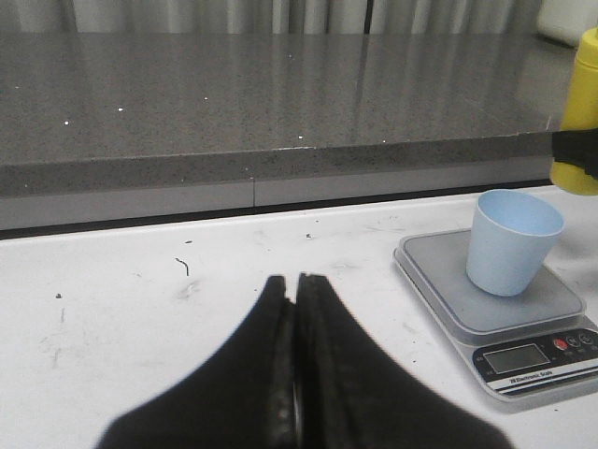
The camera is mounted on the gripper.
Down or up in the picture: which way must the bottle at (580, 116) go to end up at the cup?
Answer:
down
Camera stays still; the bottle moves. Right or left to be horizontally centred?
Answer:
left
